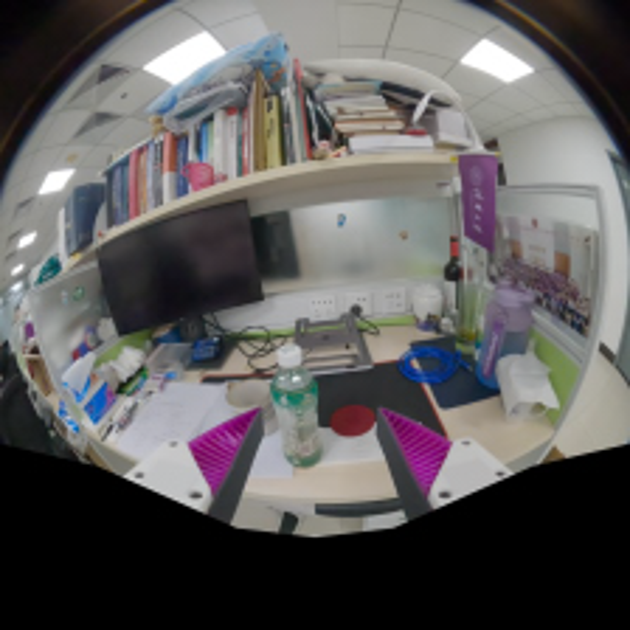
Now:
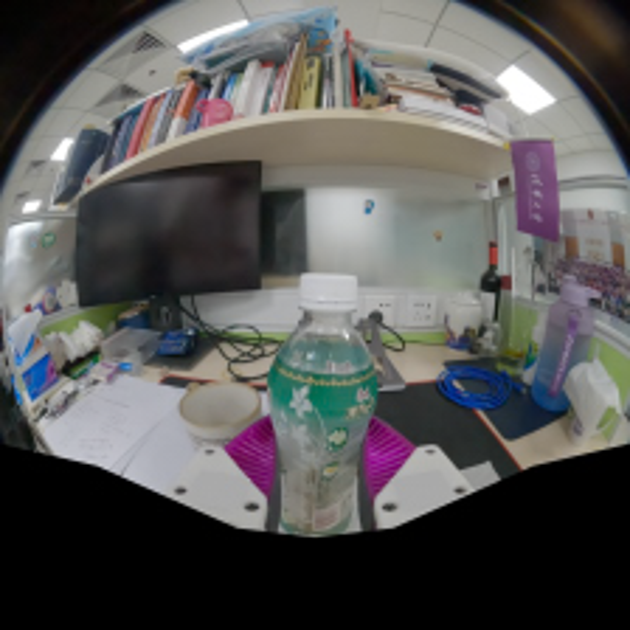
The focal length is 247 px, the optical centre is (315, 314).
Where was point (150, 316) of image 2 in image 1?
[180, 331]
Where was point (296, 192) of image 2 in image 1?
[281, 214]
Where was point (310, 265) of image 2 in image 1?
[301, 272]
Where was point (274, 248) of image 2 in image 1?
[269, 264]
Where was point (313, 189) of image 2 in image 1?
[295, 210]
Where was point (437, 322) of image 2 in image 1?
[407, 308]
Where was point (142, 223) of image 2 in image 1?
[160, 264]
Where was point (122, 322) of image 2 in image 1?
[157, 339]
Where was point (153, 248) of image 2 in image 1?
[174, 282]
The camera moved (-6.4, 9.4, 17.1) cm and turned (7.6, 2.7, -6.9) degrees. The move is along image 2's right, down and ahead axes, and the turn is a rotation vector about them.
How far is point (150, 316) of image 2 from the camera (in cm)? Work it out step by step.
Match in image 1: (180, 331)
Lens distortion: too large to triangulate
Depth by eye: about 57.2 cm
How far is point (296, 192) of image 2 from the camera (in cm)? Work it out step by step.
Match in image 1: (281, 214)
Lens distortion: too large to triangulate
Depth by eye: about 58.1 cm
